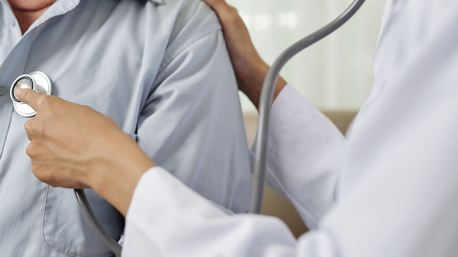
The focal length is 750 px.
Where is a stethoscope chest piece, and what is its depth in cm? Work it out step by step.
Position in the image: (32, 84)
Opposite edges: (16, 111), (41, 72)
Apparent span = sqrt((41 - 16)**2 + (111 - 72)**2) = 46 px
True span ~ 4.5 cm
Distance = focal length * true span / apparent span = 750 * 4.5 / 46 = 73.4 cm
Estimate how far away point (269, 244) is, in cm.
53.0
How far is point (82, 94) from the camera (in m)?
0.730
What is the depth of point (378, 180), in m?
0.488
